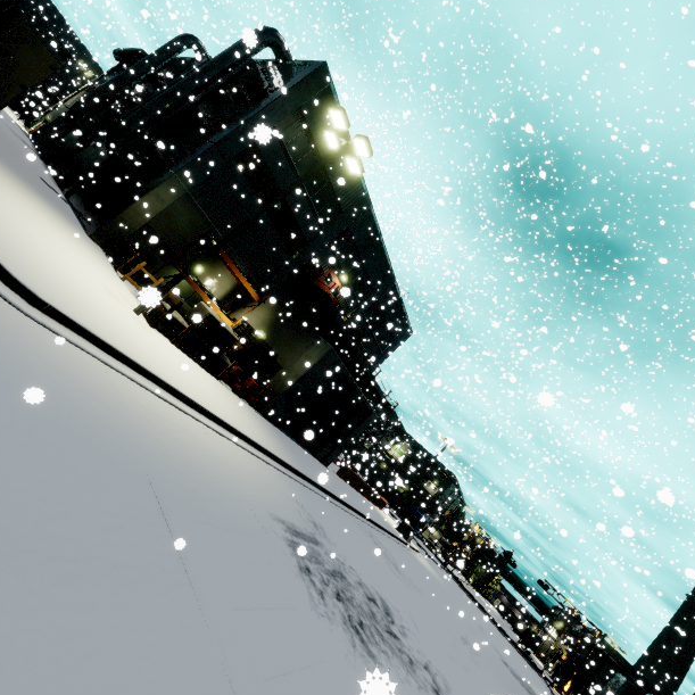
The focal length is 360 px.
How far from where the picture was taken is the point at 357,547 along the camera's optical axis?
13.8m

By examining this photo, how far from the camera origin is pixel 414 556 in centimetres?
3063

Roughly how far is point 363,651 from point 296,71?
25.7 m

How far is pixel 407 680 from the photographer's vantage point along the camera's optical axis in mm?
7430

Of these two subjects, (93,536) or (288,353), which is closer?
(93,536)

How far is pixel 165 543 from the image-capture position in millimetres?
4359

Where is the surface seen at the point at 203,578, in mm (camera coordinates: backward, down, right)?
(-4427, 2806, -1759)

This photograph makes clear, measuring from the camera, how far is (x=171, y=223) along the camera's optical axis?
18.7 m

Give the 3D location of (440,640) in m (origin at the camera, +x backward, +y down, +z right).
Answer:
(-13.11, 10.55, 3.34)

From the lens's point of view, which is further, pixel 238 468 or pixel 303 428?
pixel 303 428

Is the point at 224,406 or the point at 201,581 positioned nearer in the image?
the point at 201,581

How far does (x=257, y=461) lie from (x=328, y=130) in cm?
1242

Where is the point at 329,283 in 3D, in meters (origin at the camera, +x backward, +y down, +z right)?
(-27.64, -4.85, -1.40)

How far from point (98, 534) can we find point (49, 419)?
5.49 ft

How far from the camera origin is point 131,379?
7.67m

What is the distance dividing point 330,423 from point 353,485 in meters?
8.64

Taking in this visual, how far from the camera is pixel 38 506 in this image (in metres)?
3.27

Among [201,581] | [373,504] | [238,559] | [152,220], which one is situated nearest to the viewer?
[201,581]

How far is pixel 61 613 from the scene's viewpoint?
2.71 metres

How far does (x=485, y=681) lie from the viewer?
14.0 metres

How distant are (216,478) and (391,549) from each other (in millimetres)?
17945

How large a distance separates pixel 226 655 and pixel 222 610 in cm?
58

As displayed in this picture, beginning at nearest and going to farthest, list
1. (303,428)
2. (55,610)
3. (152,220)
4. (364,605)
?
1. (55,610)
2. (364,605)
3. (152,220)
4. (303,428)
